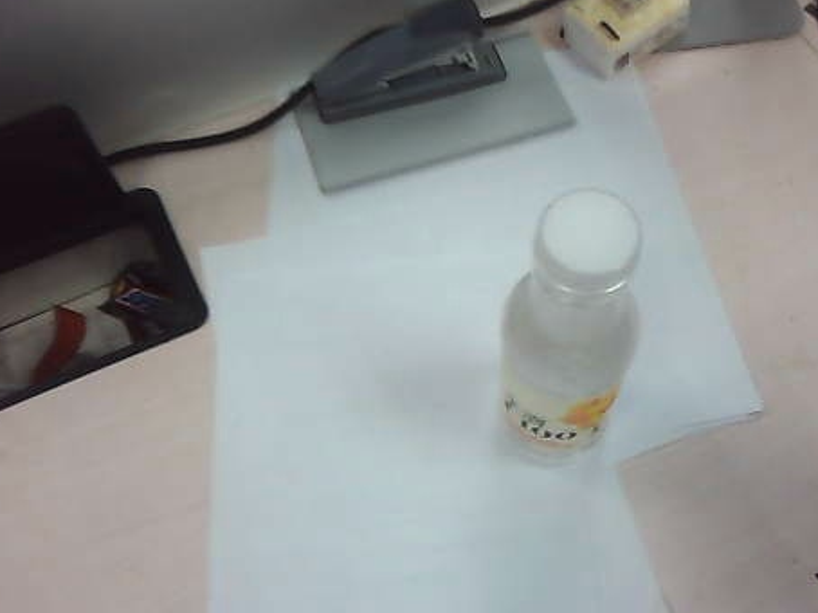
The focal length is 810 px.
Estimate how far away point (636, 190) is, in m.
0.550
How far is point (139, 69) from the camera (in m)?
0.512
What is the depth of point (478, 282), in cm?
52.1
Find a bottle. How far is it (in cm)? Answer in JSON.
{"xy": [572, 311], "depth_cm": 32.2}
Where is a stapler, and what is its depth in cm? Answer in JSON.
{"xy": [435, 56], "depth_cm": 54.9}
